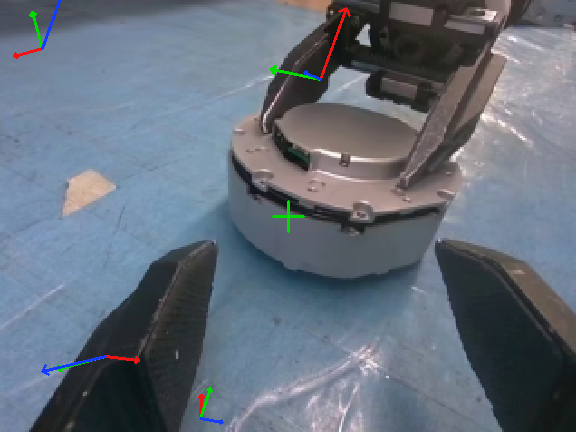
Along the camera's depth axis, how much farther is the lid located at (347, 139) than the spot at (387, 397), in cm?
2.4 centimetres
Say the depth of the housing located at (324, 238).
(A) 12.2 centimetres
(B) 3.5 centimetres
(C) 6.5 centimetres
A
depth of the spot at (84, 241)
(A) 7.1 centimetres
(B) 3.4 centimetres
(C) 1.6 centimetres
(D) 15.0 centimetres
D
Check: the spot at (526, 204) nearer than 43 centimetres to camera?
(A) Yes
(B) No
A
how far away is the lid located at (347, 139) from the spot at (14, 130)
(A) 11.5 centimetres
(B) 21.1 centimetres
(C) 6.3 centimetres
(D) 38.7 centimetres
B
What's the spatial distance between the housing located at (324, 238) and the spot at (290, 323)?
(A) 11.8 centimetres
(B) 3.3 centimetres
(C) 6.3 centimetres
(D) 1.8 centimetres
B
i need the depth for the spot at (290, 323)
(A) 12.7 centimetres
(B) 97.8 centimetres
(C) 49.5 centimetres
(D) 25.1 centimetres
A
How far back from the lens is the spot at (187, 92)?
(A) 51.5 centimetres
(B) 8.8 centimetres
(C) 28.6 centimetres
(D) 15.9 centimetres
C
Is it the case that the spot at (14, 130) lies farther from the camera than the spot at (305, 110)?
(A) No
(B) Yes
B
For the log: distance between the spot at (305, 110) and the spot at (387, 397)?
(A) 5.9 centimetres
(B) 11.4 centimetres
B
